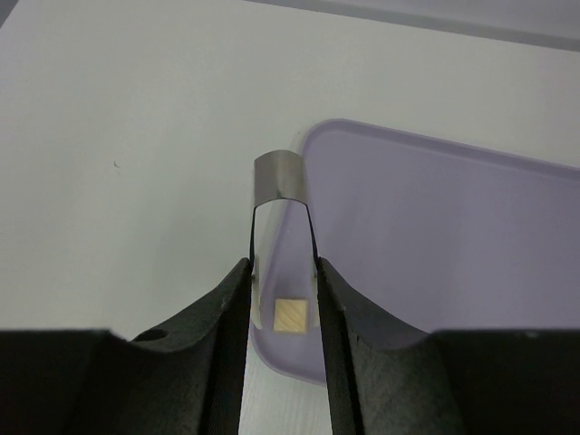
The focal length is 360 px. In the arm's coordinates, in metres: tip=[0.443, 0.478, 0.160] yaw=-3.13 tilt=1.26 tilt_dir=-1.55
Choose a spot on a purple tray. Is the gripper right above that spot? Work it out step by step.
Purple tray: pixel (435, 226)
Going straight down, the gripper lands at: (290, 310)
Error right in the picture ≈ 0.122 m
Error up in the picture ≈ 0.070 m
Picture right, in the arm's axes = (cos(yaw), sin(yaw)) = (cos(-3.13), sin(-3.13)) = (-1.000, -0.012)
Picture up, in the arm's axes = (-sin(yaw), cos(yaw)) = (0.012, -1.000)
Move = error right · picture right + error up · picture up = 0.122 · (-1.000, -0.012) + 0.070 · (0.012, -1.000) = (-0.121, -0.071) m
New position = tip + move = (0.443, 0.478) + (-0.121, -0.071) = (0.322, 0.407) m
Length of the move = √((-0.121)² + (-0.071)²) = 0.140 m
Lined up (within 0.02 m)? 0.140 ≥ 0.02, so no
